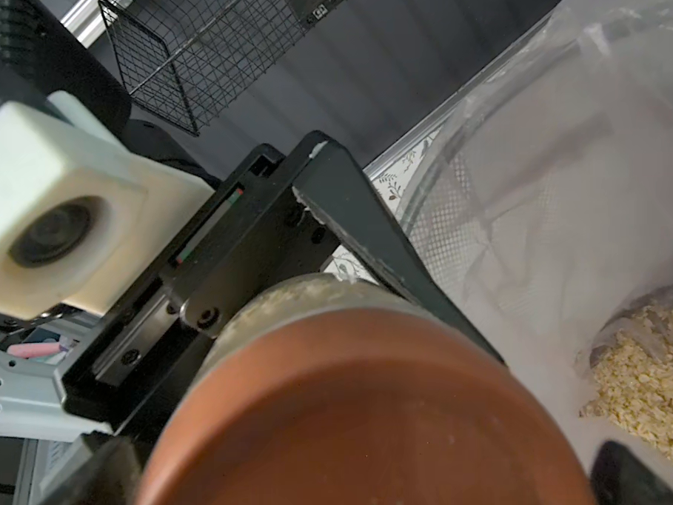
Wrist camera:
**Guess how far the point at (493, 186) is from the lens. Measure in cm. Just the number.**
27.2

**Guess how far the point at (274, 328) is from the lens. Measure in cm. Just the number.**
8.4

**Guess how far the point at (412, 492) is from the lens. Measure in cm. Just the number.**
7.7

**Guess how far the point at (513, 77) is from the lens. Measure in cm. Just the number.**
23.8

**Guess how far the point at (636, 436) is from the lens. Measure in cm. Just the number.**
39.2

